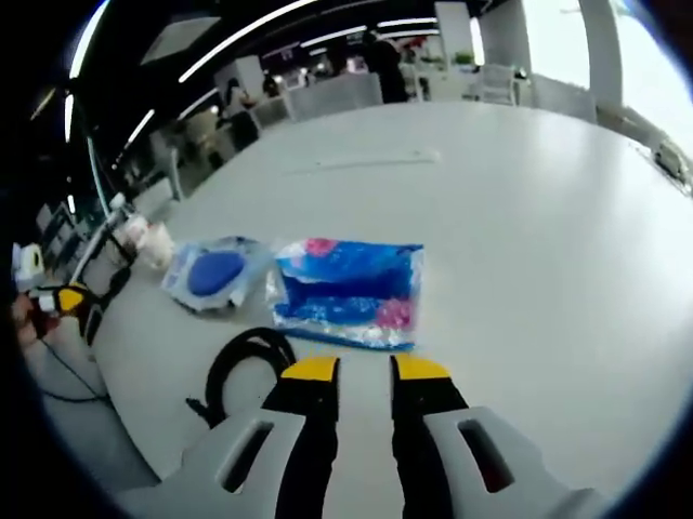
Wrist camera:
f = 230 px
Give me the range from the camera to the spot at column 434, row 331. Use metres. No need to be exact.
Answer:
0.16 m
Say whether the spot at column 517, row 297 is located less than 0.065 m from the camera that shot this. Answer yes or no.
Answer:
no
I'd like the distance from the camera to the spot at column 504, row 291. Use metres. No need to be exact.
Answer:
0.17 m
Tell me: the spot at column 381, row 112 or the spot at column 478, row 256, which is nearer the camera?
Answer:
the spot at column 478, row 256
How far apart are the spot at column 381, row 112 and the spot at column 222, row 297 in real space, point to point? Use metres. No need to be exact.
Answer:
0.75 m
